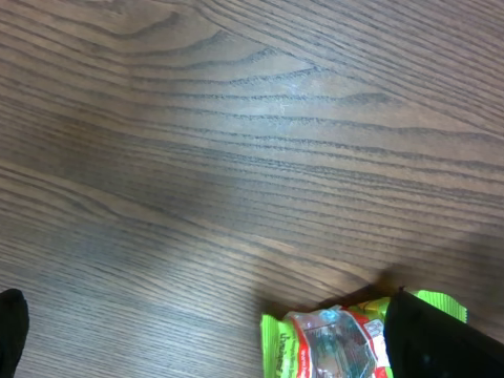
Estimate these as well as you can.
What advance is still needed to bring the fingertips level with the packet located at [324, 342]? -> Looks like 9.3 cm.
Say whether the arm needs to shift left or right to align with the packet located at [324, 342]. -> I'd say right.
